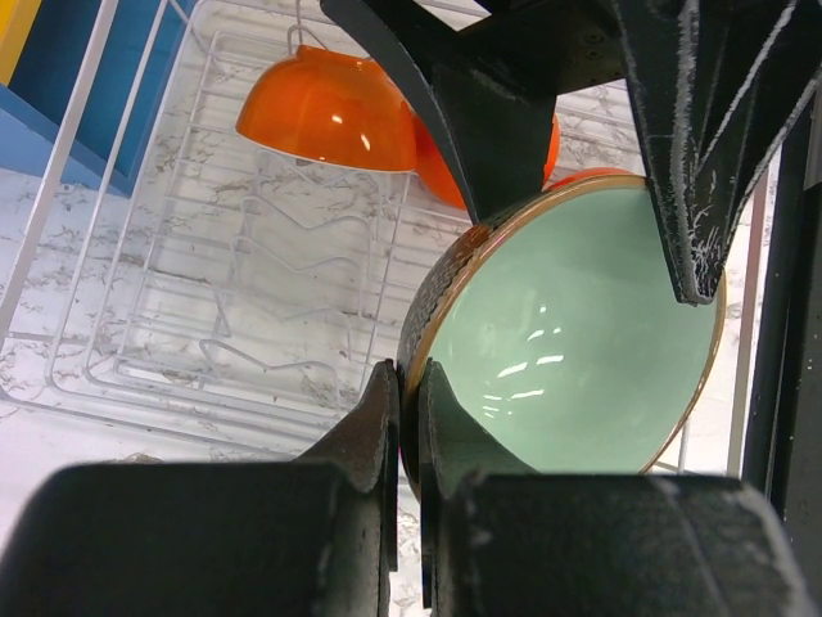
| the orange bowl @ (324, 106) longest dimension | 10 centimetres. |
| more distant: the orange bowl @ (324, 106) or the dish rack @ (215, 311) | The dish rack. |
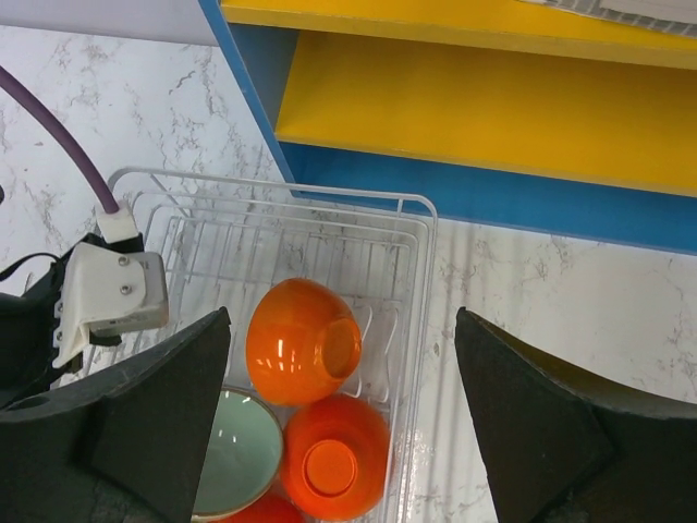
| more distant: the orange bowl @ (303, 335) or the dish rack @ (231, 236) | The dish rack. |
